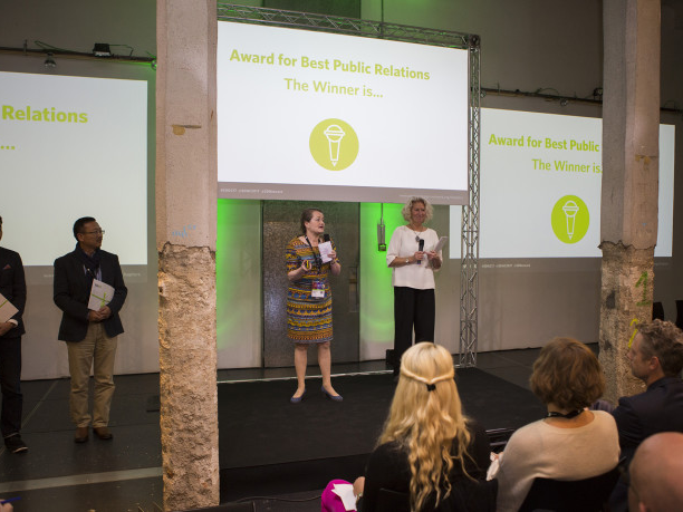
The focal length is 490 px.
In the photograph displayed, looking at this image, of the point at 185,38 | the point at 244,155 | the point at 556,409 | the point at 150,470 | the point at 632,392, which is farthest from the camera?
the point at 244,155

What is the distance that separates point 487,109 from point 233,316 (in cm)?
372

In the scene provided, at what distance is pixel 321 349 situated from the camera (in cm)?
394

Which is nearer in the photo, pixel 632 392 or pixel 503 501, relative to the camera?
pixel 503 501

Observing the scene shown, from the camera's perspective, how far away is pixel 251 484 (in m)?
2.81

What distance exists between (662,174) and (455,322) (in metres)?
3.39

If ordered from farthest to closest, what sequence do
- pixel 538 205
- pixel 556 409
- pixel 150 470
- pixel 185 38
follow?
pixel 538 205 → pixel 150 470 → pixel 185 38 → pixel 556 409

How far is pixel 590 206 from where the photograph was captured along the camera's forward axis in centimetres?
604

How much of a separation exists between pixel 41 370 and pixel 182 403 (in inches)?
128

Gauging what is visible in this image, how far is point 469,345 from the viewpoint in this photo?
5.38m

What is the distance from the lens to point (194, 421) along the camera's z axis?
8.29 feet

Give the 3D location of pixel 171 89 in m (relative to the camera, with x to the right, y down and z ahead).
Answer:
(-0.86, -0.84, 2.48)

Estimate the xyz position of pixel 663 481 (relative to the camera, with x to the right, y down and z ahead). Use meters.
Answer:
(0.55, 0.39, 0.83)

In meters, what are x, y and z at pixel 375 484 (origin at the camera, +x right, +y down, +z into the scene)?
(0.10, 0.64, 1.37)

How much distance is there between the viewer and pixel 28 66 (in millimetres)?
4744

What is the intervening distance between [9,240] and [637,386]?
5549mm

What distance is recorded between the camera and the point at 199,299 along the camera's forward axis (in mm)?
2548

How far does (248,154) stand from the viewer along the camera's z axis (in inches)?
173

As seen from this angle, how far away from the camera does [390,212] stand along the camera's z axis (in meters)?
5.59

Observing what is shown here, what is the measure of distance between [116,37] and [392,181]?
3.14m

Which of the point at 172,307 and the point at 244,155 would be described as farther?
the point at 244,155

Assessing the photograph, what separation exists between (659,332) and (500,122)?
168 inches

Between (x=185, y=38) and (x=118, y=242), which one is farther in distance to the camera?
(x=118, y=242)
